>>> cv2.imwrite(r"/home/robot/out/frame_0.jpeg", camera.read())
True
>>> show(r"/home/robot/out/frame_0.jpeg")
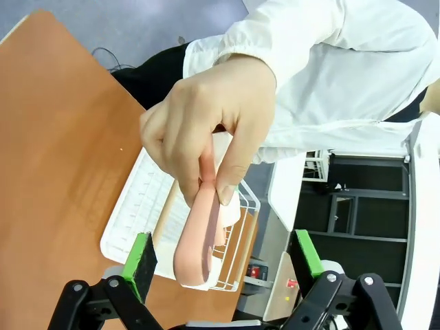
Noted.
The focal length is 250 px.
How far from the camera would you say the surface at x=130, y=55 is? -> 1453 mm
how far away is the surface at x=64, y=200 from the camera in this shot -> 390 mm
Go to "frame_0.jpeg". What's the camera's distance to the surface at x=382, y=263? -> 3689 mm
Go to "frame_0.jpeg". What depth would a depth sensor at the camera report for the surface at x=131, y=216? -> 526 mm
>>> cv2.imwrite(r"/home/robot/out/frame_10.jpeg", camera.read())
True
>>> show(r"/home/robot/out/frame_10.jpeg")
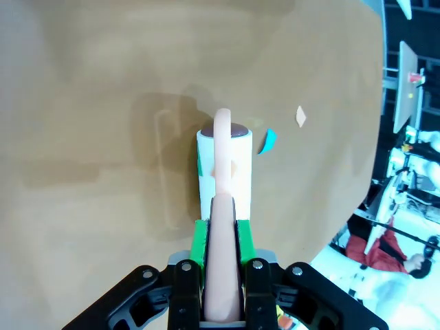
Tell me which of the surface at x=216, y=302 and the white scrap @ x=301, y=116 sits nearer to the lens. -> the surface at x=216, y=302
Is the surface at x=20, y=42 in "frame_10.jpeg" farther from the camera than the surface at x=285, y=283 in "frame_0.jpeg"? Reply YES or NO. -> NO
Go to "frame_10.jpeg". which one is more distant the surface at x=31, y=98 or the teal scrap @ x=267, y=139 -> the teal scrap @ x=267, y=139
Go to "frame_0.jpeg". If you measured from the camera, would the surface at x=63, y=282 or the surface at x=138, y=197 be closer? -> the surface at x=63, y=282
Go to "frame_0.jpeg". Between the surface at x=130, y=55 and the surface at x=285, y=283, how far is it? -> 2084 mm
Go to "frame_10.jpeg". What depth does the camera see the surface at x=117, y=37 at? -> 148 mm
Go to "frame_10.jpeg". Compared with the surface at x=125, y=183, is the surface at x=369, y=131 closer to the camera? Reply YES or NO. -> NO
